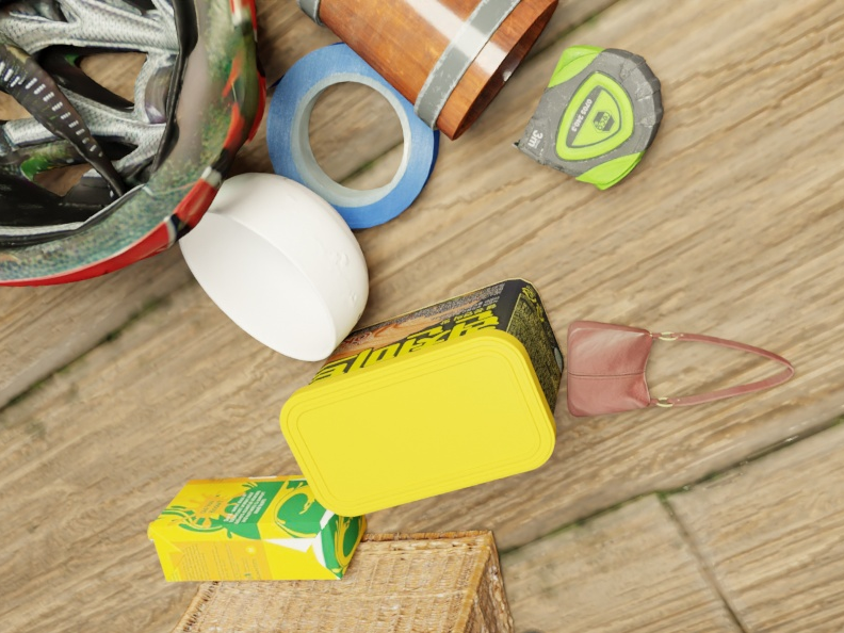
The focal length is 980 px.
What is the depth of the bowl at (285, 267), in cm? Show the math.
Edges: (208, 208), (357, 321)
Actual span ≈ 9.9 cm
Apparent span = sqrt((357 - 208)^2 + (321 - 208)^2) = 187 px
Depth = focal length * actual span / apparent span = 980 * 9.9 / 187 = 51.9 cm
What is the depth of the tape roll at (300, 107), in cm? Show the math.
Edges: (279, 81), (414, 201)
Actual span ≈ 9.5 cm
Apparent span = sqrt((414 - 279)^2 + (201 - 81)^2) = 181 px
Depth = focal length * actual span / apparent span = 980 * 9.5 / 181 = 51.4 cm
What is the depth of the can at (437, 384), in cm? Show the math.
Edges: (291, 452), (563, 360)
Actual span ≈ 15.3 cm
Apparent span = sqrt((563 - 291)^2 + (452 - 360)^2) = 287 px
Depth = focal length * actual span / apparent span = 980 * 15.3 / 287 = 52.2 cm
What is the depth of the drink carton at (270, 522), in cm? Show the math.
Edges: (148, 530), (366, 526)
Actual span ≈ 13.6 cm
Apparent span = sqrt((366 - 148)^2 + (530 - 526)^2) = 218 px
Depth = focal length * actual span / apparent span = 980 * 13.6 / 218 = 61.1 cm
